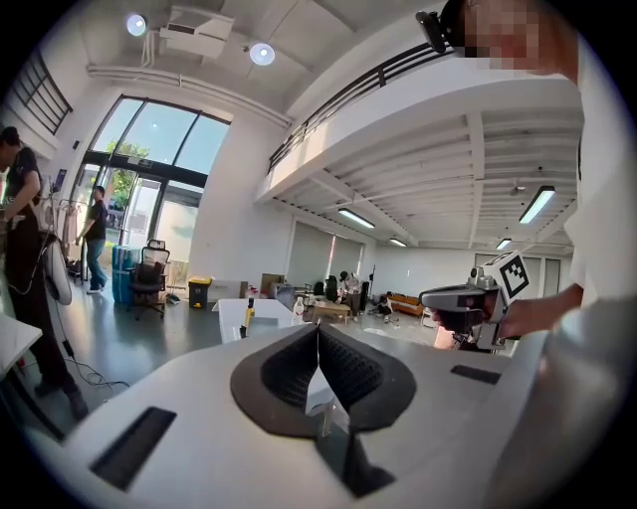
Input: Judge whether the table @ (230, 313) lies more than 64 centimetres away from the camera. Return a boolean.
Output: true
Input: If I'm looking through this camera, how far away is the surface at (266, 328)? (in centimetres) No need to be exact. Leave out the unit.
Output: 71
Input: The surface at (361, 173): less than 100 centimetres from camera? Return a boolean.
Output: false
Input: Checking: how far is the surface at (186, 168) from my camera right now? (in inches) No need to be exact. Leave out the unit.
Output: 100
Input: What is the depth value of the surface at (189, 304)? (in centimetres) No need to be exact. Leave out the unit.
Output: 218
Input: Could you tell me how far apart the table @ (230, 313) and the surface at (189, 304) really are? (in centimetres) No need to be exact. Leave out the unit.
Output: 212
